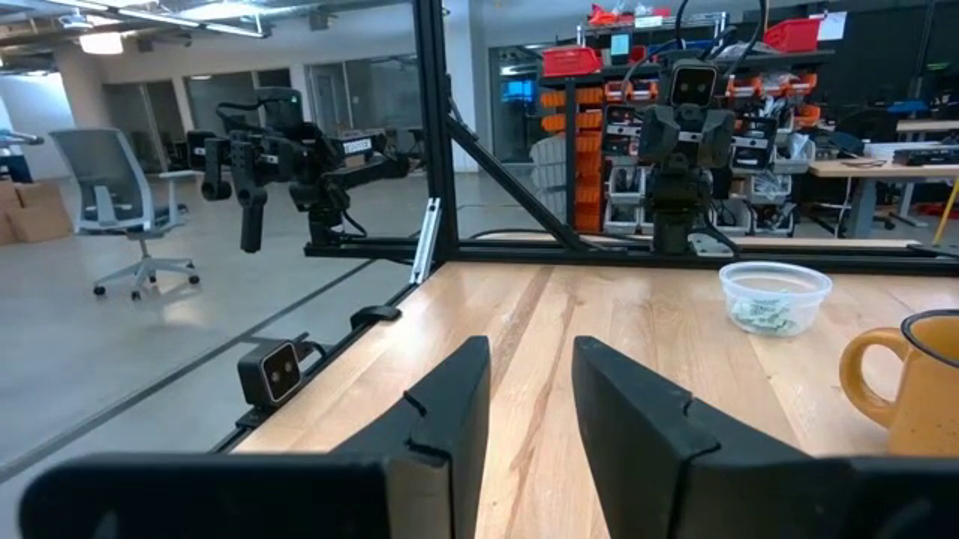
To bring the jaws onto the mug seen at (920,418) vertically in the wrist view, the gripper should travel 5 in down.
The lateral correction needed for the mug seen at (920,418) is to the right.
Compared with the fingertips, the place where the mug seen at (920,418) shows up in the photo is lower.
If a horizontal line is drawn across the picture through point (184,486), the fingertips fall above it.
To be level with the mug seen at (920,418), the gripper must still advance 6 in.
